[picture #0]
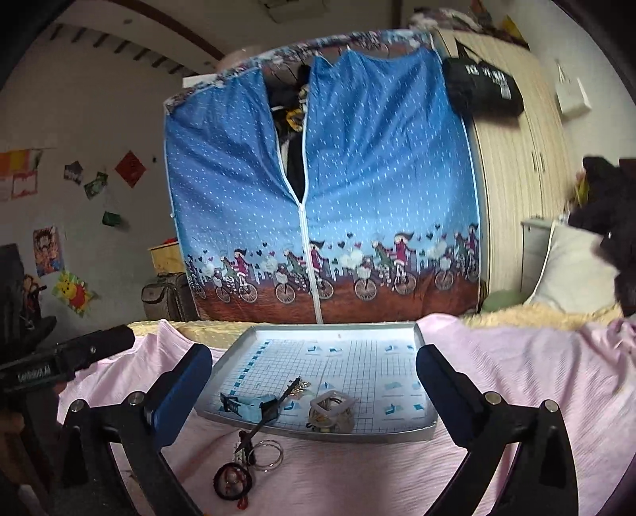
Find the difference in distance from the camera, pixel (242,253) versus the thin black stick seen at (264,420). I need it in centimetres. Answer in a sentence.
Taking the thin black stick seen at (264,420) as the reference, pixel (242,253) is farther away by 85.2cm.
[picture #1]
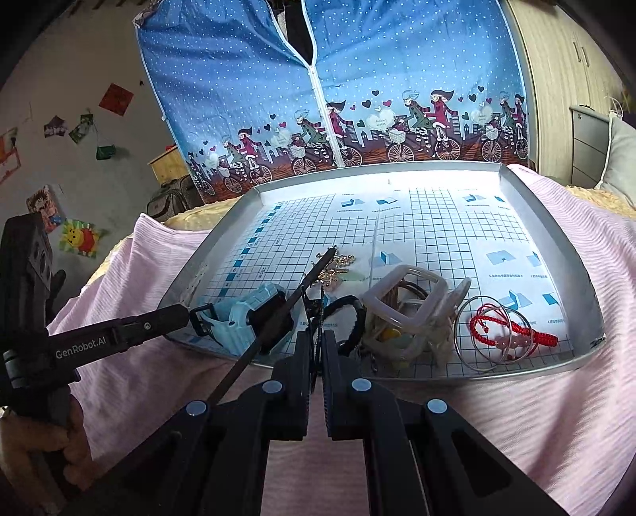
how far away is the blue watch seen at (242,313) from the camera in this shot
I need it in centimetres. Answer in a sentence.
The scene depth at the blue watch seen at (242,313) is 13.6cm.
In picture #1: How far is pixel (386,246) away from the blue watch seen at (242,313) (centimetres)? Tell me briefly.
Pixel (386,246) and the blue watch seen at (242,313) are 13.7cm apart.
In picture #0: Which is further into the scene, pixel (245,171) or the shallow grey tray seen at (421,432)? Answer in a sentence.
Of the pair pixel (245,171) and the shallow grey tray seen at (421,432), the one farther out is pixel (245,171).
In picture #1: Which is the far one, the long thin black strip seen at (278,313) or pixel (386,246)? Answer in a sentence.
Measured from the camera, the farther of the long thin black strip seen at (278,313) and pixel (386,246) is pixel (386,246).
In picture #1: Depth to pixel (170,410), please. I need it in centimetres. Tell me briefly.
In camera coordinates, pixel (170,410) has a depth of 14.2cm.
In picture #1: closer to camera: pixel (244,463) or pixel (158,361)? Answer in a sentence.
Of pixel (244,463) and pixel (158,361), the camera is closer to pixel (244,463).
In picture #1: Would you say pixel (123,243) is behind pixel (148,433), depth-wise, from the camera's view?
yes
